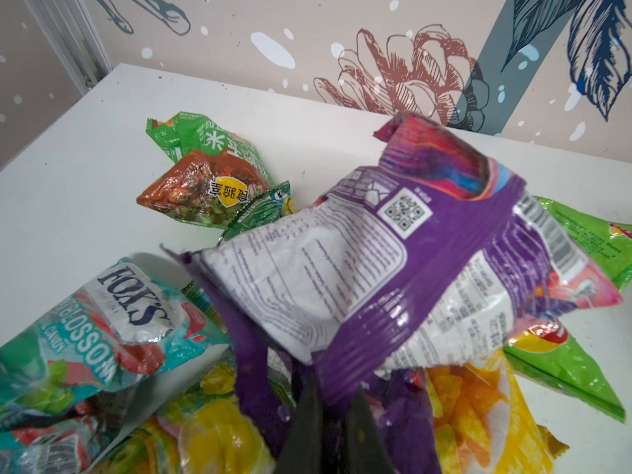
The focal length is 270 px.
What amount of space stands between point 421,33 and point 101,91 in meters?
0.426

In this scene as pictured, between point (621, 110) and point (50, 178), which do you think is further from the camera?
point (621, 110)

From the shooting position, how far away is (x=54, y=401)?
0.134 metres

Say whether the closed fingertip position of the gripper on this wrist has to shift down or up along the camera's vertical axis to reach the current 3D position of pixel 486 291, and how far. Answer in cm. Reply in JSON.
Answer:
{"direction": "up", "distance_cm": 3.3}

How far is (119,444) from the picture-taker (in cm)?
14.3

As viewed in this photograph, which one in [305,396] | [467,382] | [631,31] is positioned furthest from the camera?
[631,31]

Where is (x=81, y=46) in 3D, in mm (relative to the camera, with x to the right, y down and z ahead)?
(-328, -251, 387)

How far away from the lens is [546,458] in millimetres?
127

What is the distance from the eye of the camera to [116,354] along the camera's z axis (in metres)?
0.144

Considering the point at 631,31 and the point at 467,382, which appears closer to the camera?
the point at 467,382

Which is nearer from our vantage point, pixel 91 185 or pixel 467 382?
pixel 467 382

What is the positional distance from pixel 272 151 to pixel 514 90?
0.356m

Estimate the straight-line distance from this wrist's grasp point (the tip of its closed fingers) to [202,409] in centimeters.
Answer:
9.3

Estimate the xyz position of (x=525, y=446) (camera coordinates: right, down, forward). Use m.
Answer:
(0.101, 0.095, 0.124)

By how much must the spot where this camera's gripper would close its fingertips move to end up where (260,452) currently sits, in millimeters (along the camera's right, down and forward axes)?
(-33, 53, 41)

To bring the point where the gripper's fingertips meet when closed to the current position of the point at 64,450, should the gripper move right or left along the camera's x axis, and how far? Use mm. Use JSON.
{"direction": "left", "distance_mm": 129}

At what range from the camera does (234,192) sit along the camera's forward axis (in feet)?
0.761

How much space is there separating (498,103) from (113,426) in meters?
0.532

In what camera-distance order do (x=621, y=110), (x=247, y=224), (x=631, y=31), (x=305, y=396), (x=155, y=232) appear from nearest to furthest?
(x=305, y=396) → (x=247, y=224) → (x=155, y=232) → (x=631, y=31) → (x=621, y=110)

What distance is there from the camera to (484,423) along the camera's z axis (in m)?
0.129

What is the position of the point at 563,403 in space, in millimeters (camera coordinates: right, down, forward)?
(204, 129, 211)

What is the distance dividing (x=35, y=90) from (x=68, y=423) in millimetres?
427

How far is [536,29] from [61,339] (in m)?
0.529

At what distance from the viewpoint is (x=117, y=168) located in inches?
11.71

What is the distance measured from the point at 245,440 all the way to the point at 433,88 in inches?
17.33

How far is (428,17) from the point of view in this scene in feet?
1.051

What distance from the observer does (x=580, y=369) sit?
0.464 feet
